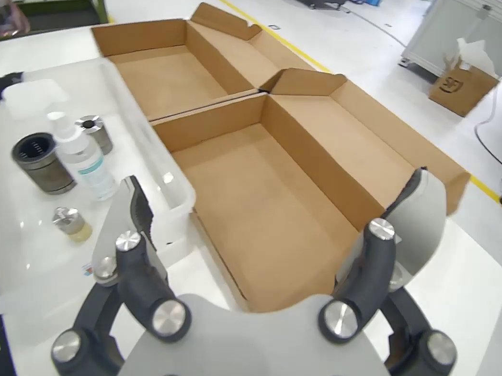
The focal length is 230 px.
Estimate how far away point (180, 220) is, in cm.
23.7
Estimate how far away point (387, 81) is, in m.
2.11
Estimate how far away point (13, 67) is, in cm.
43.4
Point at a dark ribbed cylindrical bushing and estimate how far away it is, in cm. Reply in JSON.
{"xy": [43, 161], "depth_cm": 25.9}
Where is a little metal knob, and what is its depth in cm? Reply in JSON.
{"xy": [71, 219], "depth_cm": 24.7}
